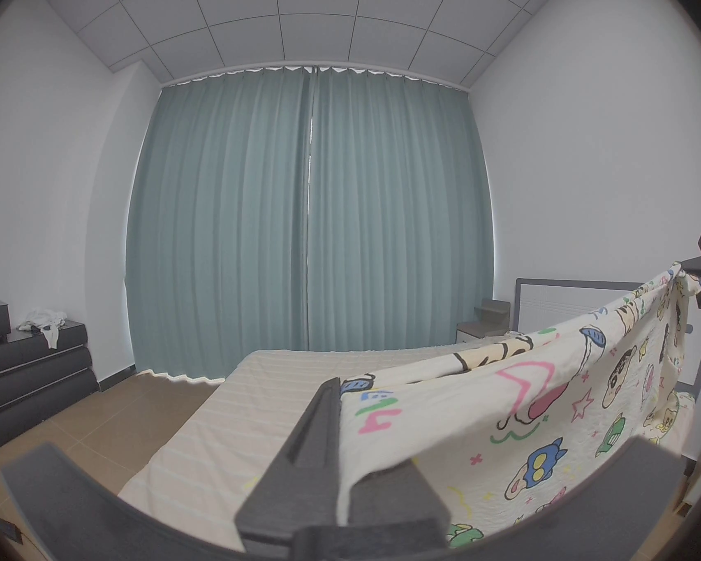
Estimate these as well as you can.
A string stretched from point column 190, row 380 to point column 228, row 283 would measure 0.97 metres.
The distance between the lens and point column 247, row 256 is 1.47 metres.
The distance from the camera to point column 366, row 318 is 1.60 metres.
